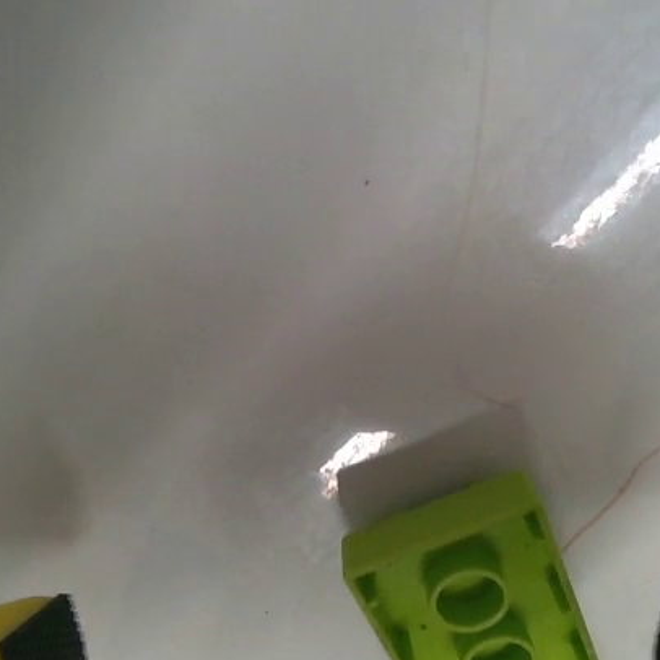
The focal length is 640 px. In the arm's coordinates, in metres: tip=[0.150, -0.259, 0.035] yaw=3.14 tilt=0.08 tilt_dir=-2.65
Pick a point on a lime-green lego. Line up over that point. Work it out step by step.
Lime-green lego: at (491, 642)
Where the gripper would land: (362, 604)
Offset right in the picture ≈ 0.020 m
Offset up in the picture ≈ -0.010 m
Picture right, in the arm's axes = (cos(yaw), sin(yaw)) = (cos(3.14), sin(3.14)) = (-1.000, 0.002)
Picture up, in the arm's axes = (-sin(yaw), cos(yaw)) = (-0.002, -1.000)
Move = offset right × picture right + offset up × picture up = 0.020 × (-1.000, 0.002) + (-0.010) × (-0.002, -1.000) = (-0.020, 0.010) m
Target = tip + move = (0.150, -0.259) + (-0.020, 0.010) = (0.130, -0.249) m
Distance to move = √((-0.020)² + 0.010²) = 0.022 m
Lined up already (within 0.02 m)? 0.022 ≥ 0.02, so no
